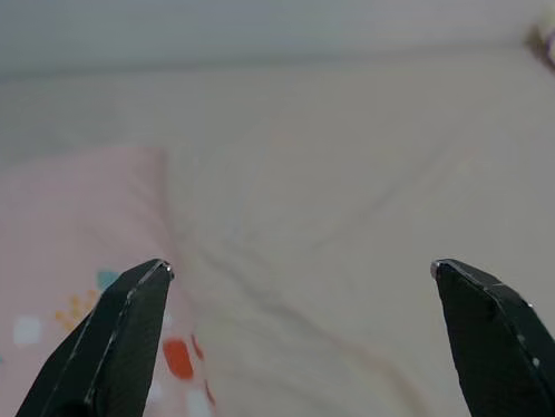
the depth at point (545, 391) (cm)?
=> 7.1 centimeters
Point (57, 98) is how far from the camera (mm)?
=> 828 millimeters
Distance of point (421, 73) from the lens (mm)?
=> 834 millimeters
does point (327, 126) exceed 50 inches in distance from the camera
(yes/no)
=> no
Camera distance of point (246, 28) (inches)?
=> 32.9 inches
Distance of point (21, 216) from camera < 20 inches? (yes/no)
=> yes
